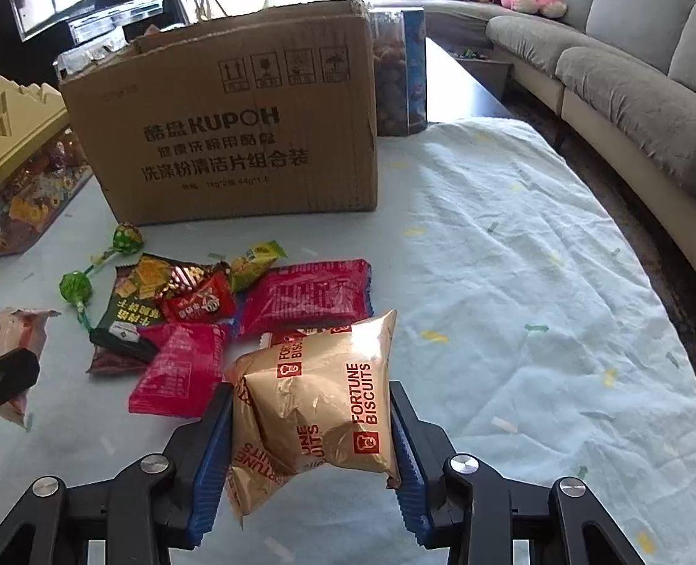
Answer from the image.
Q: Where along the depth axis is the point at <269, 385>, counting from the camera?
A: 9.8 cm
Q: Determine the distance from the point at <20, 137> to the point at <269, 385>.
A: 41.2 cm
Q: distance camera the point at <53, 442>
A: 16.0 cm
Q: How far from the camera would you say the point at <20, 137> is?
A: 27.3 cm
